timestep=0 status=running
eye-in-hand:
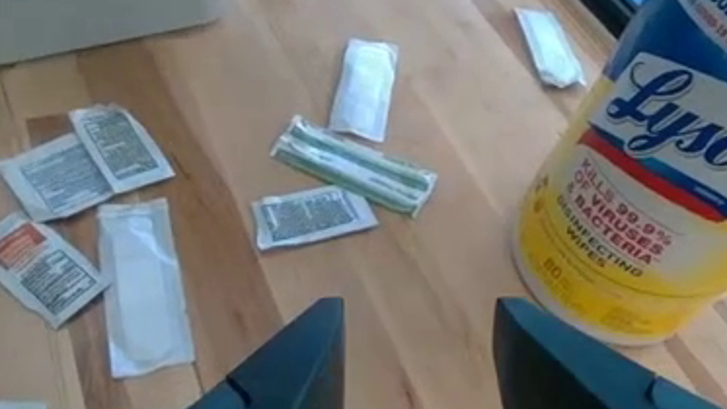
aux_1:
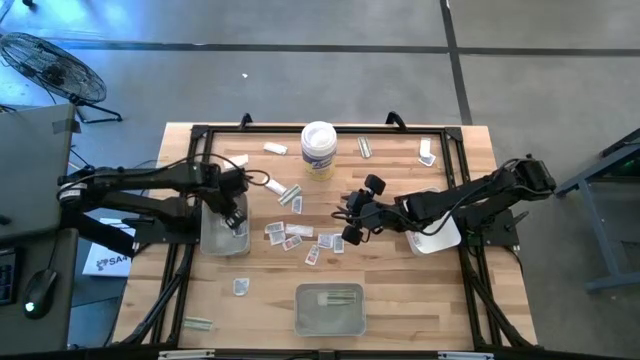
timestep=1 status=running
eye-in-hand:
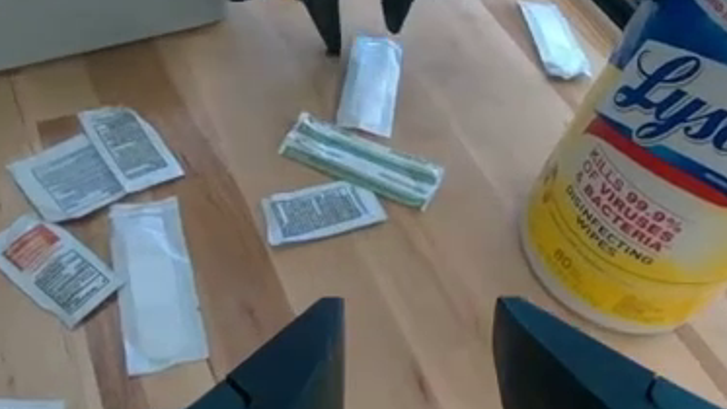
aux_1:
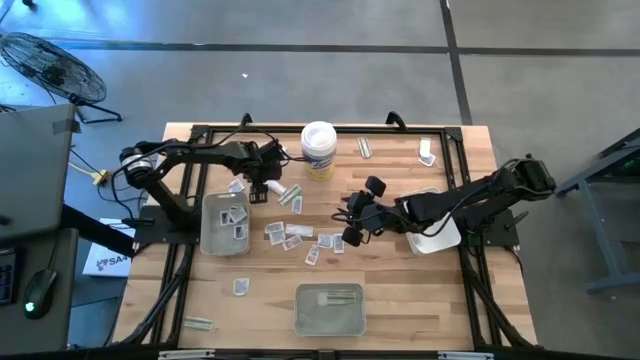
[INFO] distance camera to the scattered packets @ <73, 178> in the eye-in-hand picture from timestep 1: 31.7 cm
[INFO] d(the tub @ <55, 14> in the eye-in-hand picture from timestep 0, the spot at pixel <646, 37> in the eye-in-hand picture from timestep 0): 28.9 cm
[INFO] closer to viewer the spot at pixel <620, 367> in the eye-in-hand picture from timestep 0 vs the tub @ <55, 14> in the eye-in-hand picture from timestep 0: The spot at pixel <620, 367> in the eye-in-hand picture from timestep 0
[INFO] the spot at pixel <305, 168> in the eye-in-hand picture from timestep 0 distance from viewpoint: 34.6 cm
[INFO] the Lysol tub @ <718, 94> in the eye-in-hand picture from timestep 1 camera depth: 20.8 cm
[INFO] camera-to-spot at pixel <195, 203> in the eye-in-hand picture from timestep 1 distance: 32.1 cm
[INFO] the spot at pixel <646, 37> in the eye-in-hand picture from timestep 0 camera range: 22.7 cm
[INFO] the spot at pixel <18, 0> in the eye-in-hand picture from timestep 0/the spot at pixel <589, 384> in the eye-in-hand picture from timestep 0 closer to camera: The spot at pixel <589, 384> in the eye-in-hand picture from timestep 0
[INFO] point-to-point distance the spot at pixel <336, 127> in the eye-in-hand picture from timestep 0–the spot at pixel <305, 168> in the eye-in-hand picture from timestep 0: 3.7 cm
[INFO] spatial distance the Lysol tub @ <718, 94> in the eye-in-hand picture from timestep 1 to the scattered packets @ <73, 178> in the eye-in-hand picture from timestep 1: 28.6 cm
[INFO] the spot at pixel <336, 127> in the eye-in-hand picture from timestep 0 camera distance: 36.9 cm
